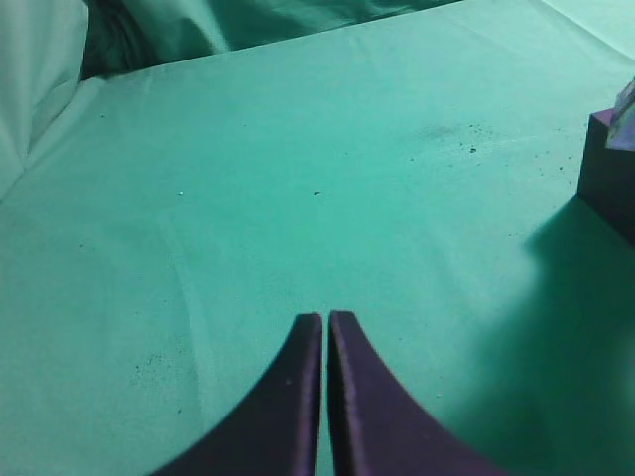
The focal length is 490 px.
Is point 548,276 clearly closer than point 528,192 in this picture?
Yes

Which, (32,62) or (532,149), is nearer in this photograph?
(532,149)

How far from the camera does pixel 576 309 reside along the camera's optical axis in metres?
0.27

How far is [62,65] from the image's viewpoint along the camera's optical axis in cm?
59.1

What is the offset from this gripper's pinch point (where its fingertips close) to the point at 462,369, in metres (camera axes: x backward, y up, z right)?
(-0.135, -0.045, 0.073)

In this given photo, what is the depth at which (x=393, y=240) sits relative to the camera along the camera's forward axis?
0.34 m

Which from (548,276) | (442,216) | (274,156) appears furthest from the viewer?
(274,156)

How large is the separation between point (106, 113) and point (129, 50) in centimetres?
14.3

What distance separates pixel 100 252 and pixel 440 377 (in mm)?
278

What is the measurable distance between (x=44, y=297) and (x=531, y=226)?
0.35 meters

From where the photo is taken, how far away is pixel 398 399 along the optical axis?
80mm

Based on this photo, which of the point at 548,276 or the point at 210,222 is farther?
the point at 210,222

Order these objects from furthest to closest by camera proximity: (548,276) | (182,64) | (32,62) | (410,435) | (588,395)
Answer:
(182,64) > (32,62) > (548,276) > (588,395) > (410,435)

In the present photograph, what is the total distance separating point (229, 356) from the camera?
291 millimetres

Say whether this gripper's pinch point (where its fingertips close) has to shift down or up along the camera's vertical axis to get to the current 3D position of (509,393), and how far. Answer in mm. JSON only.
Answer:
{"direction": "down", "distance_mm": 52}

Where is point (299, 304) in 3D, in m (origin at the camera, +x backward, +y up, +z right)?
(-0.312, -0.053, -0.012)

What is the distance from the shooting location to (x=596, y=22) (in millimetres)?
528

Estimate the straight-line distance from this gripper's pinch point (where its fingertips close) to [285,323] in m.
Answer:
0.18

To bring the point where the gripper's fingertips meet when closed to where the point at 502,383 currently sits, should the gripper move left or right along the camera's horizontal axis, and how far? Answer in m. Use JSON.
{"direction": "right", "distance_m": 0.090}

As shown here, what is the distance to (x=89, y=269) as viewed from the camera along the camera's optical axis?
37.7 cm

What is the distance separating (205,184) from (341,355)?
36.5 centimetres

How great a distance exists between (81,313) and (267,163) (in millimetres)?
197

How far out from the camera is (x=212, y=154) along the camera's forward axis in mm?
478

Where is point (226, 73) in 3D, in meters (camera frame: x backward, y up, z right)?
(-0.616, 0.186, -0.114)

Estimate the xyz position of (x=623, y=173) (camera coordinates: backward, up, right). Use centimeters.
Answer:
(-28.4, 2.8, 17.6)

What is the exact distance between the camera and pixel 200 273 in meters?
0.35

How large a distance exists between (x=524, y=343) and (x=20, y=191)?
0.47 m
